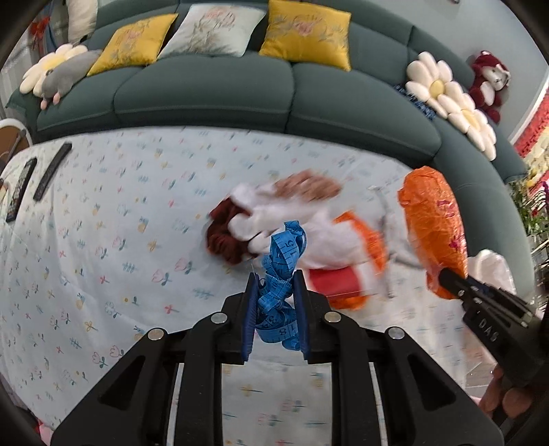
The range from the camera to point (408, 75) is 85.0 cm.
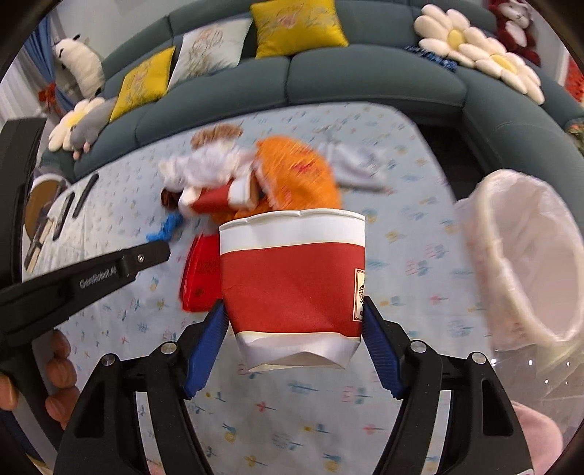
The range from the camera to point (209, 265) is 22.7 cm.
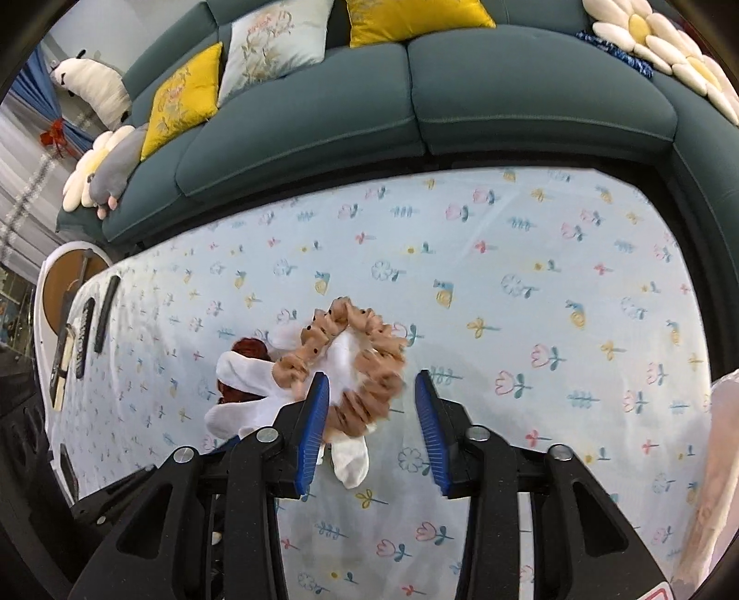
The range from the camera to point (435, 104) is 44.7 cm.
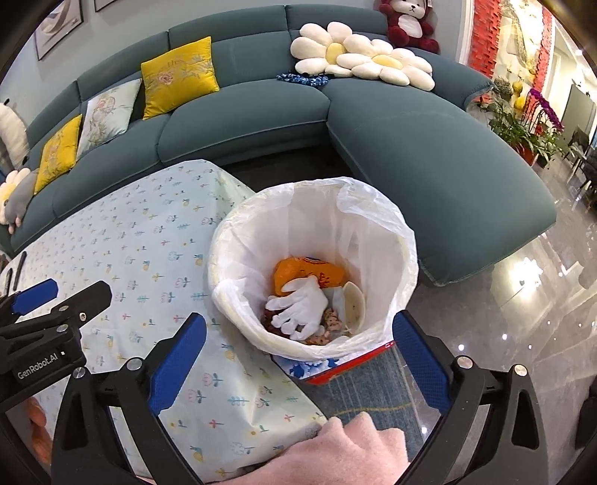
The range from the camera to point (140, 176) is 73.6 cm.
